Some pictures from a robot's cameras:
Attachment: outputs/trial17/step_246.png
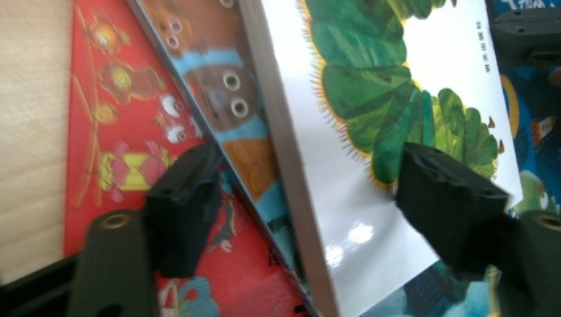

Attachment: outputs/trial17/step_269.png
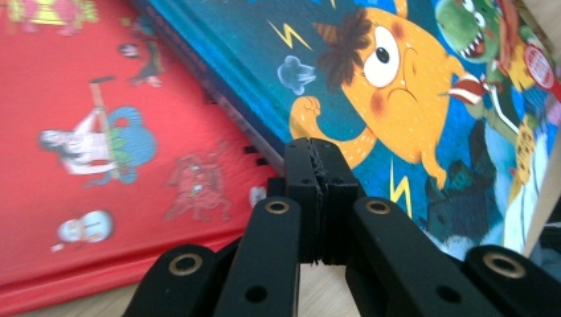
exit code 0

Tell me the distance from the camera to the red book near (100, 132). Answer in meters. Approximately 0.099 m
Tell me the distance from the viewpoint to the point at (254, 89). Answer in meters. Approximately 0.104 m
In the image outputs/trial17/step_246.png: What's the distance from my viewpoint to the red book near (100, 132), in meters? Approximately 0.090 m
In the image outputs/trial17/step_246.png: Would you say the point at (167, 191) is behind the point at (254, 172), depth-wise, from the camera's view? No
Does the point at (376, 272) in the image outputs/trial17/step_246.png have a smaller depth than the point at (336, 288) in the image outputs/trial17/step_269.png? Yes
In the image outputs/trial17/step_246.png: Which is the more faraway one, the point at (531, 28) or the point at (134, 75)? The point at (531, 28)
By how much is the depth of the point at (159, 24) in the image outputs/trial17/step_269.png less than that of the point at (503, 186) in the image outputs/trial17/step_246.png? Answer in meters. 0.031 m
